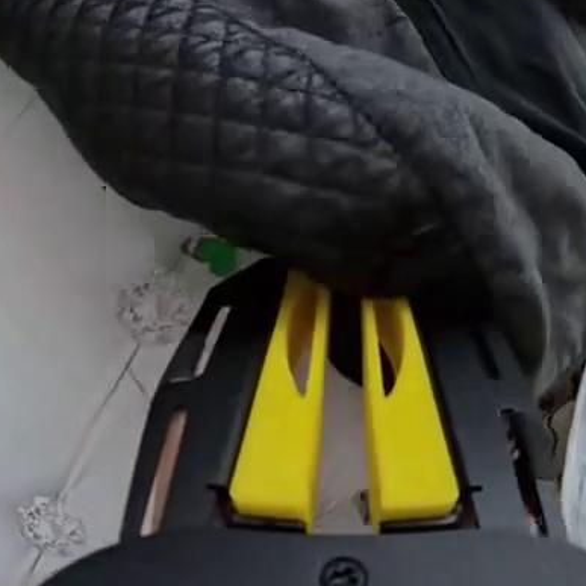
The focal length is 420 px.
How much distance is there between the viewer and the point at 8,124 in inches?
6.47

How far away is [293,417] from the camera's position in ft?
0.25

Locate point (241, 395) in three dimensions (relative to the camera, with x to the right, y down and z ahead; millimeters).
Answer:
(-10, 20, 81)

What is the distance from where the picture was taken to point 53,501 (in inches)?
6.23

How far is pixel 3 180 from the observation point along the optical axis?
164 mm

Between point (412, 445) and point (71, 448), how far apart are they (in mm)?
151

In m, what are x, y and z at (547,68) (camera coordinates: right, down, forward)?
(0.137, -0.122, 0.183)

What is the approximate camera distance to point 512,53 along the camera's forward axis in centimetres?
18.2

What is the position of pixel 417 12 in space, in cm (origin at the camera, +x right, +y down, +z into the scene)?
(6.0, -14.2, 17.9)

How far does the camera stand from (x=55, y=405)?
6.35 inches

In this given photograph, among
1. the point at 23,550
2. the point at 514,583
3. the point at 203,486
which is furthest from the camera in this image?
the point at 23,550

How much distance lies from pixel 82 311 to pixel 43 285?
0.069 feet

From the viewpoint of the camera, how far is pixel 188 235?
0.575 ft

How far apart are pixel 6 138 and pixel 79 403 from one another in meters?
0.12

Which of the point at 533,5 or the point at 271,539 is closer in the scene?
the point at 271,539

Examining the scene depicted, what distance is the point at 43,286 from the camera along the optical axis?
0.539 ft

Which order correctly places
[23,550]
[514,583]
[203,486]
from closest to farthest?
[514,583] → [203,486] → [23,550]

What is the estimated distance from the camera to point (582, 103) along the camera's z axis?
0.604 ft

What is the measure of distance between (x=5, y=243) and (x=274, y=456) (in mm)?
160

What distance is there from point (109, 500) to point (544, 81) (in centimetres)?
29.3

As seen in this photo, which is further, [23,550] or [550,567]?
[23,550]

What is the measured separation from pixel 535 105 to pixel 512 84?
0.66 inches
